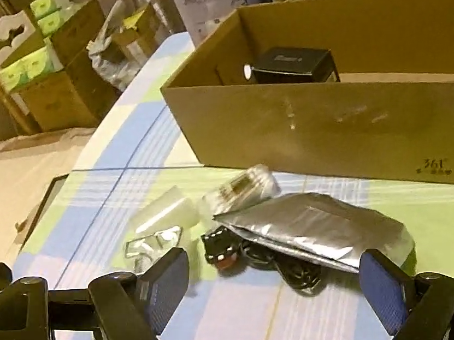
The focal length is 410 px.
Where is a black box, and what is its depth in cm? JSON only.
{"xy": [279, 65], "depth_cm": 42.2}
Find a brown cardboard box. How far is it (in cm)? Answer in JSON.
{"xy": [70, 97], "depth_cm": 128.3}
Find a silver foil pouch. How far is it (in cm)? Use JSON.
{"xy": [324, 230], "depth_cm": 34.7}
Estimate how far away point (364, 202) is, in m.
0.42
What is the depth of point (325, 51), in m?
0.41
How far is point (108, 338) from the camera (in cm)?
6.5
